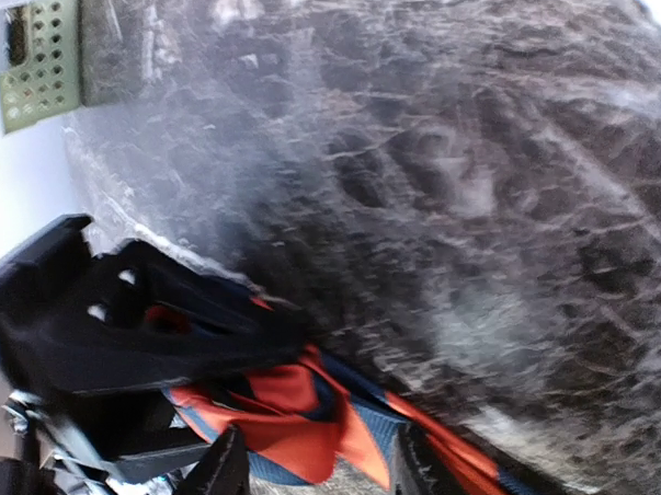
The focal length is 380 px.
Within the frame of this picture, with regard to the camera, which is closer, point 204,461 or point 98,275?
point 204,461

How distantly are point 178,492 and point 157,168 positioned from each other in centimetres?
15.8

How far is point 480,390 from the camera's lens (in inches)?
3.06

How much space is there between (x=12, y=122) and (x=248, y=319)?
0.310 meters

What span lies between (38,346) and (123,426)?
5.5 centimetres

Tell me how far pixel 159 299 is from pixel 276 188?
0.064 metres

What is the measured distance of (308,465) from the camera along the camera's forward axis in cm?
10.3

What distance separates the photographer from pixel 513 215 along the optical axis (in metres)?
0.062

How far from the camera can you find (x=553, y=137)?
5.2cm

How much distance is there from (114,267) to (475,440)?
12.9 cm

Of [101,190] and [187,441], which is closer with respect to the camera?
[187,441]

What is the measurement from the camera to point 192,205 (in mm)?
156

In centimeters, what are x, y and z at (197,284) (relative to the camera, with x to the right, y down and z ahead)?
(-4.7, 1.3, 12.7)

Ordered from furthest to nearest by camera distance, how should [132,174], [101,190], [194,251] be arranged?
[101,190] → [132,174] → [194,251]

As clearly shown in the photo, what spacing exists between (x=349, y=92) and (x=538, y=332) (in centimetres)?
6.4

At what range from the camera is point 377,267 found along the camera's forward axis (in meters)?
0.090

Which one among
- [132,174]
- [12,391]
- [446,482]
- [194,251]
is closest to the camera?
[446,482]

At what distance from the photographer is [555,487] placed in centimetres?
6.7

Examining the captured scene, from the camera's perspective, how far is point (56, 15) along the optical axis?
0.218m

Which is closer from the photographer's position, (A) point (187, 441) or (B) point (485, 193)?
(B) point (485, 193)

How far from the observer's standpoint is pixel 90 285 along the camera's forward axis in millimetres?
110

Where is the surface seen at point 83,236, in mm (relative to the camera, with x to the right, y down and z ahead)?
(-96, -5, 125)

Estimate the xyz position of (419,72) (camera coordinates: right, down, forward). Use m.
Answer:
(0.017, -0.033, 0.065)
